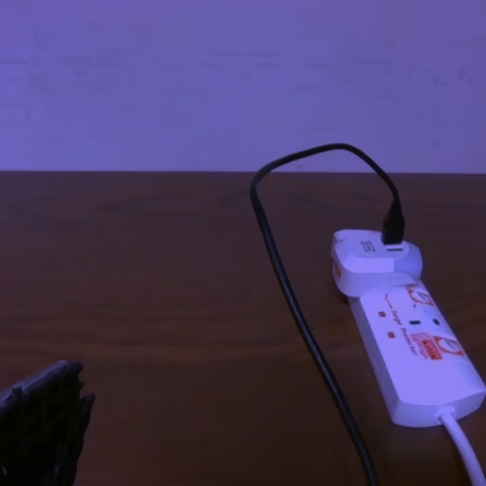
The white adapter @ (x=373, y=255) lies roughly 26.4 cm from the fingertips.
